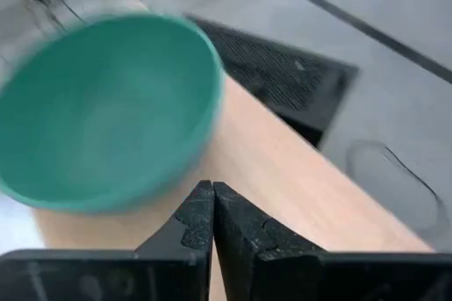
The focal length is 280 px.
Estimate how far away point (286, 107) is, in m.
0.72
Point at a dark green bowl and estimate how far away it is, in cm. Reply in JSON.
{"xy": [96, 134], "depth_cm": 21.9}
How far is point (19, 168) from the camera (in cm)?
17.3
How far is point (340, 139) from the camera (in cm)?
129.2
